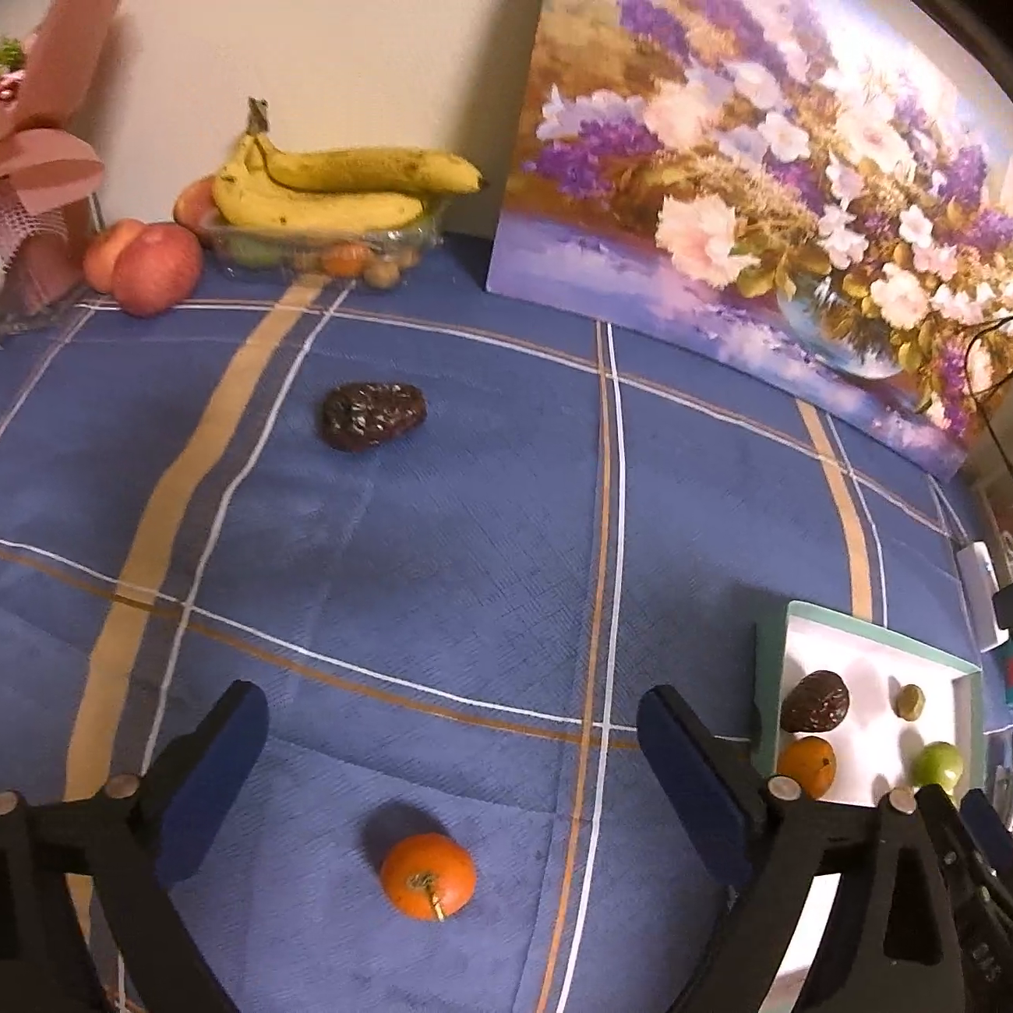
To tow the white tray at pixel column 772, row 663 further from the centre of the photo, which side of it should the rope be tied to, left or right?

right

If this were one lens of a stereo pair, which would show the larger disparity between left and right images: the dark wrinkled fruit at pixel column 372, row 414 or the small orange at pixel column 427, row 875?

the small orange

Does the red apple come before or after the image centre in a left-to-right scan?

before

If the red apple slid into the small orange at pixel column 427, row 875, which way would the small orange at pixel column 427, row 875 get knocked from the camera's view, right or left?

right

